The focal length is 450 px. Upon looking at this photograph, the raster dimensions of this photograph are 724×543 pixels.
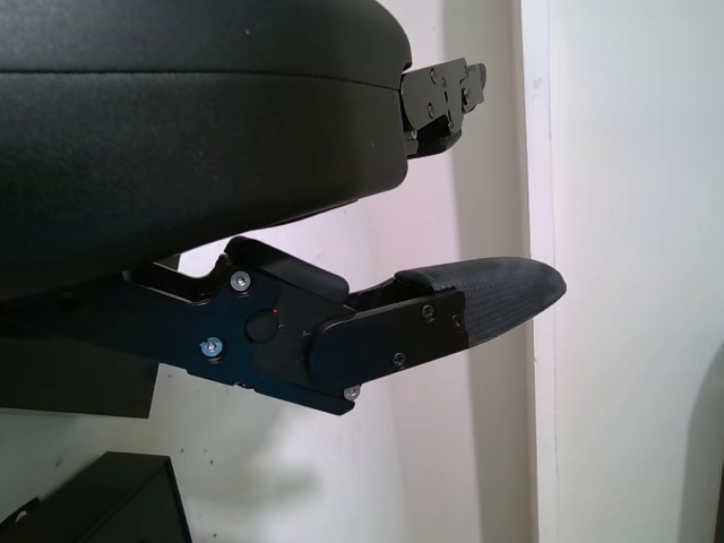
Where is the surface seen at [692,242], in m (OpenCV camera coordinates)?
(0.342, -0.026, 0.453)

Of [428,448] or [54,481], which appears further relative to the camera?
[428,448]

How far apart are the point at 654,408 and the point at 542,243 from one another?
23.8cm

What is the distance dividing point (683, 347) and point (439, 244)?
0.937 feet

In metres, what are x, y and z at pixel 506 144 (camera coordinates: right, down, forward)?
(0.156, -0.133, 0.476)

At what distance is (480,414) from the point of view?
0.547m

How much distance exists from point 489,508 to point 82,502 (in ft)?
1.839

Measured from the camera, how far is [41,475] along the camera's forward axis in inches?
5.46

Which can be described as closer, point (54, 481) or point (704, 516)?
point (54, 481)

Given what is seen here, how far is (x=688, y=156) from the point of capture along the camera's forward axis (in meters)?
0.437

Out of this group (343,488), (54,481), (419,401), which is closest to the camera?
(54,481)

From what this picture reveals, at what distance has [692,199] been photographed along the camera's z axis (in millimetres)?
445

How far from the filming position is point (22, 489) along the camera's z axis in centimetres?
13.3

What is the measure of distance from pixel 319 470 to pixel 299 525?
0.154 feet

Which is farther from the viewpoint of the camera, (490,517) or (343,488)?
(490,517)

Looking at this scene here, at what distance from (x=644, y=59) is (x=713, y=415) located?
0.389 metres

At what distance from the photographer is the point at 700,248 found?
0.454 meters

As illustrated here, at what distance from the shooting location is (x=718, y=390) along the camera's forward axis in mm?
481

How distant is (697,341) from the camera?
0.473m

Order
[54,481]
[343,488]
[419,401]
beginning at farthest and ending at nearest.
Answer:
[419,401] → [343,488] → [54,481]

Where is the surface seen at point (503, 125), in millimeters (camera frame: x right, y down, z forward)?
(153, -152, 472)

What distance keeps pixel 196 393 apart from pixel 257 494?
0.303ft

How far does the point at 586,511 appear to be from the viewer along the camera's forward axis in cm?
53.1
